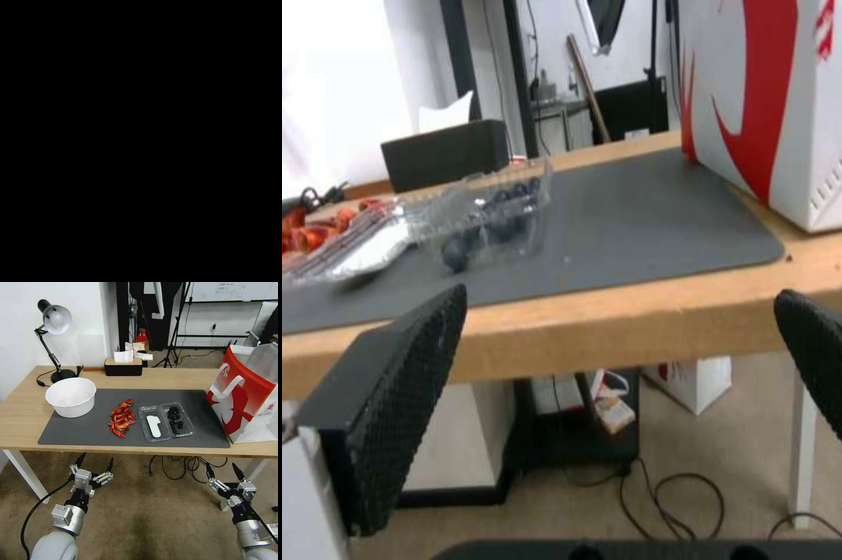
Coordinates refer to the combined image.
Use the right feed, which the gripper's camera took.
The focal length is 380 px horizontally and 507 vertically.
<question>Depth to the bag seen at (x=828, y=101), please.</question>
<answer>Roughly 6.9 in.</answer>
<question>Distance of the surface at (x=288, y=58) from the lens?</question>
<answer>Looks like 34.5 in.</answer>
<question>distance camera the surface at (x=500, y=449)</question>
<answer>Estimated at 47.7 in.</answer>
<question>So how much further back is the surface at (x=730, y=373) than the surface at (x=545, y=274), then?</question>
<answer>By about 42.9 in.</answer>
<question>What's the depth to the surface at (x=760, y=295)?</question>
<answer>Around 6.4 in.</answer>
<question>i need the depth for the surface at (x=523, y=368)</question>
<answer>The depth is 7.7 in.</answer>
